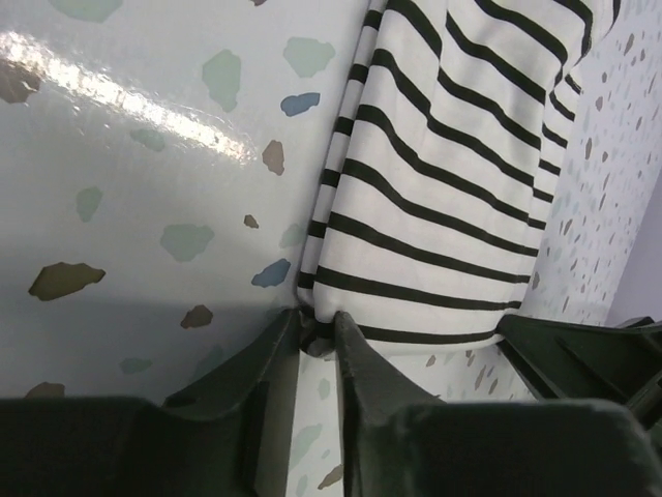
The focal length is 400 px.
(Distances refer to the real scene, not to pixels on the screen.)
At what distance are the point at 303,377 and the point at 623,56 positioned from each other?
398mm

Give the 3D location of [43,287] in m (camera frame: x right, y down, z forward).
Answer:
(-0.069, 0.008, 0.094)

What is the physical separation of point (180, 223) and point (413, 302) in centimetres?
10.1

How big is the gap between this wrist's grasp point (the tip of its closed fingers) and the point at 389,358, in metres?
0.079

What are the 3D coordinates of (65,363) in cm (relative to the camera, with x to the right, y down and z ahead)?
(-6.9, 2.8, 10.1)

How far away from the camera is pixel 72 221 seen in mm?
94

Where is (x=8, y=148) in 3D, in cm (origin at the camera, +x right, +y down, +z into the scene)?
(-6.9, -2.1, 8.3)

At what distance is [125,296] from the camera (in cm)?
10.7

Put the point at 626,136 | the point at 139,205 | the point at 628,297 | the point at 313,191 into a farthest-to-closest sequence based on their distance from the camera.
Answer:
the point at 628,297
the point at 626,136
the point at 313,191
the point at 139,205

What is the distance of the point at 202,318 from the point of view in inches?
4.96

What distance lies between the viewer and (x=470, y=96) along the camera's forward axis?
17.2 cm

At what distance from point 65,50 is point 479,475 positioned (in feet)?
0.350

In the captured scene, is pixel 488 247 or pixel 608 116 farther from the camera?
pixel 608 116

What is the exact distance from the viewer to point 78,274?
0.098 meters

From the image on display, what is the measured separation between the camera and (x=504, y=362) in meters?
0.346

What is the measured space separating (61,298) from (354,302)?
89 mm

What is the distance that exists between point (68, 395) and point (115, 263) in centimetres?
3.8

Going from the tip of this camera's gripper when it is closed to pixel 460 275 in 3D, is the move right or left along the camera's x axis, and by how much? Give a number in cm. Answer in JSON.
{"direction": "right", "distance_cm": 6.9}

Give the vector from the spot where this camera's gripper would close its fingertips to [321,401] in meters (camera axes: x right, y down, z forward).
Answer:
(0.001, 0.042, 0.031)

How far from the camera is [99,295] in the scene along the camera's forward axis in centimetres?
10.3

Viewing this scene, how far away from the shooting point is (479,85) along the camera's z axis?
0.172m

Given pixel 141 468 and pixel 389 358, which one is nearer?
pixel 141 468

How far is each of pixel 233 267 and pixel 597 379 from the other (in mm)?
234

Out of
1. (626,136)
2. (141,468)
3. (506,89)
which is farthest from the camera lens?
(626,136)

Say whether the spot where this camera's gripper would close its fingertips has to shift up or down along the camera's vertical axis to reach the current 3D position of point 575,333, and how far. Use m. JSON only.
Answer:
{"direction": "down", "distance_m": 0.028}

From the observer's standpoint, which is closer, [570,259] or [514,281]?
[514,281]

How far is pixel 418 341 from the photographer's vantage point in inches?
7.07
